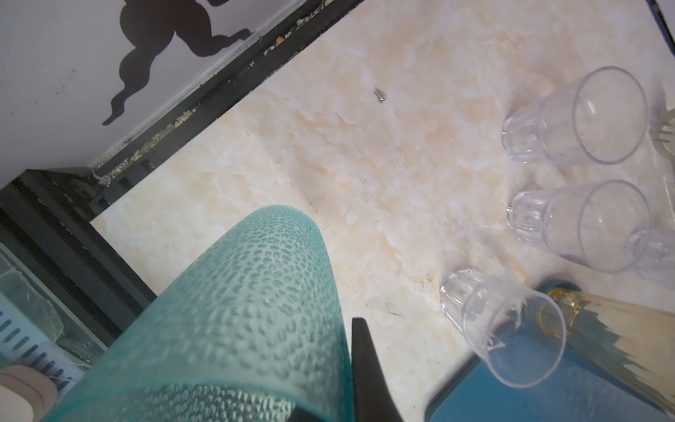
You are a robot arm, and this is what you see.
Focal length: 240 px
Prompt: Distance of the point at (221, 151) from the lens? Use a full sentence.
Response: From the lens, the point at (221, 151) is about 25.1 cm away.

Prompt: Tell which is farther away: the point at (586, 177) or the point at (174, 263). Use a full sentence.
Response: Given the point at (586, 177) and the point at (174, 263), the farther one from the lens is the point at (586, 177).

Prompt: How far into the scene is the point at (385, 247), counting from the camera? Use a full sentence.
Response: From where the picture was taken, the point at (385, 247) is about 27.7 cm away.

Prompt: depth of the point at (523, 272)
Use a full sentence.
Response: Seen from the camera, the point at (523, 272) lies at a depth of 30.1 cm.

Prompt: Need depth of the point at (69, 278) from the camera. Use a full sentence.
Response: Relative to the camera, the point at (69, 278) sits at a depth of 23.7 cm.

